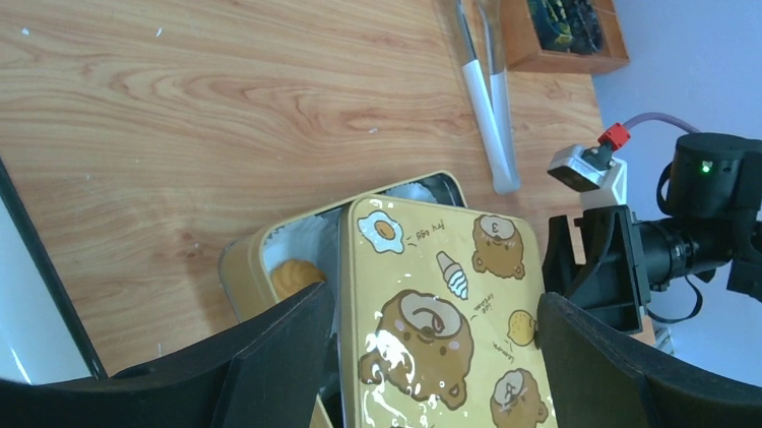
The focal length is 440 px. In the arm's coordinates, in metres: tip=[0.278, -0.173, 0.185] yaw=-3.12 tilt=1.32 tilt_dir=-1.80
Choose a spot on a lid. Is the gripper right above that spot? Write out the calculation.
Lid: at (450, 404)
Going straight down, the gripper lands at: (239, 339)
Error right in the image ~ 0.118 m
Error up in the image ~ -0.035 m
Image right, in the arm's axes = (cos(yaw), sin(yaw)) = (cos(-3.12), sin(-3.12)) = (-1.000, -0.022)
Image up, in the arm's axes = (-sin(yaw), cos(yaw)) = (0.022, -1.000)
Move = error right * image right + error up * image up = 0.118 * (-1.000, -0.022) + (-0.035) * (0.022, -1.000) = (-0.119, 0.032) m
Goal = tip + move = (0.278, -0.173) + (-0.119, 0.032) = (0.159, -0.141) m
Length of the move = sqrt((-0.119)**2 + 0.032**2) = 0.123 m
Lined up (within 0.02 m)? 0.123 >= 0.02, so no
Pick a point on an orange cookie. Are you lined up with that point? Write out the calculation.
Orange cookie: at (297, 273)
Going straight down, the gripper lands at: (239, 339)
Error right in the image ~ 0.025 m
Error up in the image ~ 0.043 m
Image right, in the arm's axes = (cos(yaw), sin(yaw)) = (cos(-3.12), sin(-3.12)) = (-1.000, -0.022)
Image up, in the arm's axes = (-sin(yaw), cos(yaw)) = (0.022, -1.000)
Move = error right * image right + error up * image up = 0.025 * (-1.000, -0.022) + 0.043 * (0.022, -1.000) = (-0.024, -0.044) m
Goal = tip + move = (0.278, -0.173) + (-0.024, -0.044) = (0.254, -0.217) m
Length of the move = sqrt((-0.024)**2 + (-0.044)**2) = 0.050 m
Lined up (within 0.02 m)? 0.050 >= 0.02, so no
